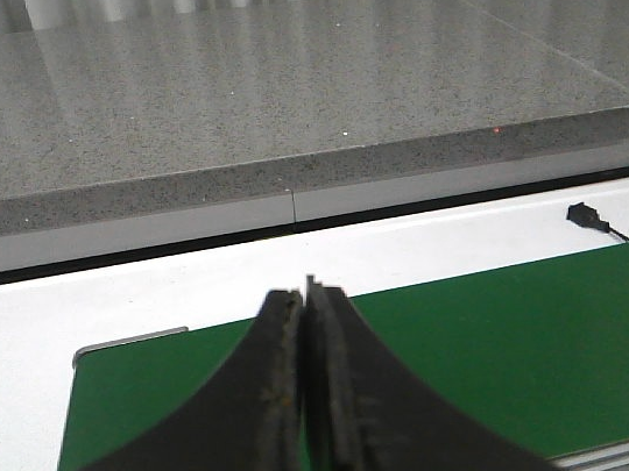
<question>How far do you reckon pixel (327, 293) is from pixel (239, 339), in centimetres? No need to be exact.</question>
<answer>30 centimetres</answer>
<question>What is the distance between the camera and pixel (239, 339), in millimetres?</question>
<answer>403 millimetres</answer>
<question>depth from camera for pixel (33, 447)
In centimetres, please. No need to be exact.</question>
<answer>42 centimetres</answer>
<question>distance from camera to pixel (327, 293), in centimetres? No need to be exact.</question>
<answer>12 centimetres</answer>
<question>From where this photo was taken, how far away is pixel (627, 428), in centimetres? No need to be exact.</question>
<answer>33 centimetres</answer>
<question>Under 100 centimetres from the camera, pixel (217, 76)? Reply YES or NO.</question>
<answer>YES</answer>
